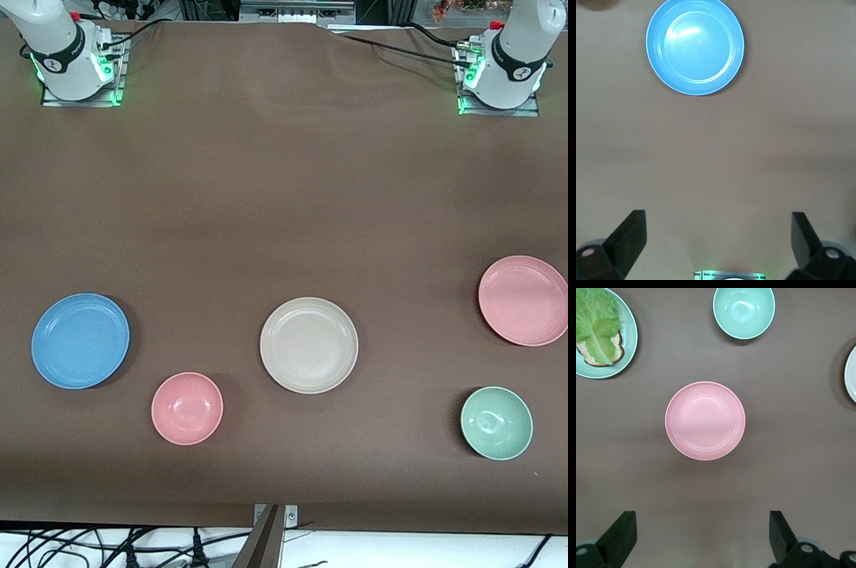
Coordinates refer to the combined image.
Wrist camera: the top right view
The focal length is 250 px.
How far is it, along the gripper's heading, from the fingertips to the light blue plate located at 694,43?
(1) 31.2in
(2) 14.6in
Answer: (2)
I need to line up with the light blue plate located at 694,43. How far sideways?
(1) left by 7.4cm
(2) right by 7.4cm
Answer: (1)
